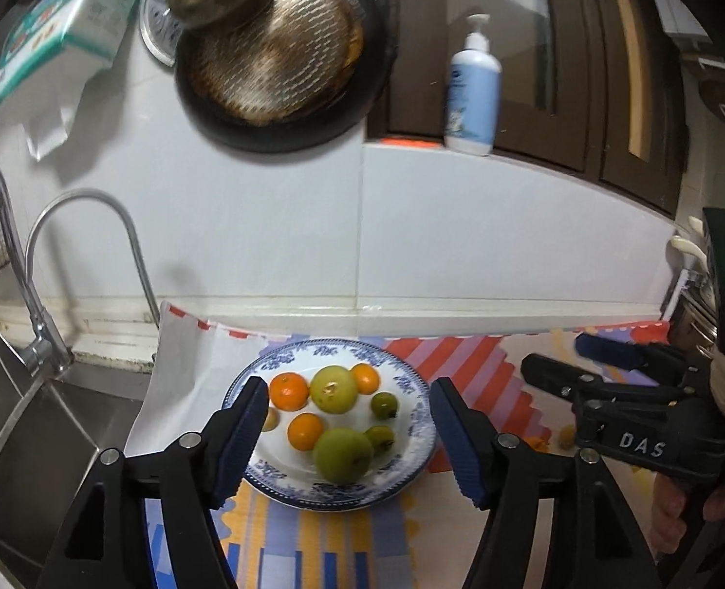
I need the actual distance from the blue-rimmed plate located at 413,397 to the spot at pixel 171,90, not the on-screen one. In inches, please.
17.2 in
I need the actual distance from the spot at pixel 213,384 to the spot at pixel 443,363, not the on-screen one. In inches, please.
11.2 in
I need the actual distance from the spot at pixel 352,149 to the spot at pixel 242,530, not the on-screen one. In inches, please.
14.5 in
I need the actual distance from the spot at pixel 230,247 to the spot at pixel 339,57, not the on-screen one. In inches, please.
9.6 in
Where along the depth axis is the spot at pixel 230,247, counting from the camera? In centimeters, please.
33.1 cm
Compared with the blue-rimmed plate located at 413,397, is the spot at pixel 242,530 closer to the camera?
Yes
